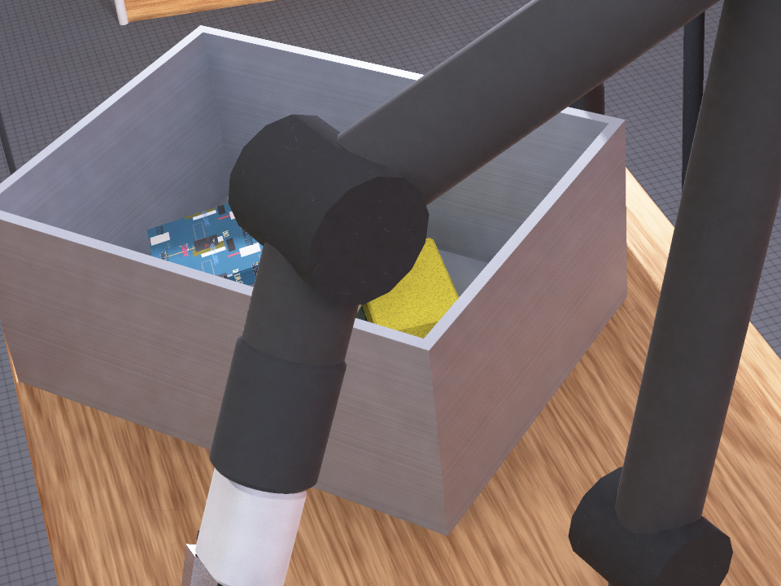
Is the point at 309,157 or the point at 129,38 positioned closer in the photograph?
the point at 309,157

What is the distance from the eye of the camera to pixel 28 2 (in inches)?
129.98

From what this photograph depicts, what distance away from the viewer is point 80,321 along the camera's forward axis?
1299mm

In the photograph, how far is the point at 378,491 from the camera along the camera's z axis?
1.23 meters

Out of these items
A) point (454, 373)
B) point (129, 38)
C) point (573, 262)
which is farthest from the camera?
point (129, 38)

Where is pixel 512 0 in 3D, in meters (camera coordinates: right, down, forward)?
(0.221, -0.531, 3.130)

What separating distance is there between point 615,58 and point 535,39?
0.04 metres

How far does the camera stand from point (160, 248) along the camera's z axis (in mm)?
1376

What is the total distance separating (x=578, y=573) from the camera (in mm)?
1175

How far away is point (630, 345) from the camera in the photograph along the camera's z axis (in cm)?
136.0

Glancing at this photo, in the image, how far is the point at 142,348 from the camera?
127.8cm

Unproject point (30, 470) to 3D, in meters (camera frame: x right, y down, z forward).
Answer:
(-0.469, 0.231, 2.245)

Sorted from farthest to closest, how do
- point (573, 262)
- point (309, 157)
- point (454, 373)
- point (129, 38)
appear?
point (129, 38)
point (573, 262)
point (454, 373)
point (309, 157)

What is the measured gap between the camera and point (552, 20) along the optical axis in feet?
2.63

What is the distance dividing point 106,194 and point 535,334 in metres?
0.39

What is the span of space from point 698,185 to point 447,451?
1.121ft

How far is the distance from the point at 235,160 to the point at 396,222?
77.4 centimetres

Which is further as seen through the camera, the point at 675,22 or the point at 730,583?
the point at 730,583

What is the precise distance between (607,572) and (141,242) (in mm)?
606

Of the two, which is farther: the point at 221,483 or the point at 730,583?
the point at 730,583

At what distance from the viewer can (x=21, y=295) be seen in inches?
52.05

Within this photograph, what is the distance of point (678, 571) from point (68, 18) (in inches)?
96.87

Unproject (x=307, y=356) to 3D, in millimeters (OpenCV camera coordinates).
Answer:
(-39, 30, 808)
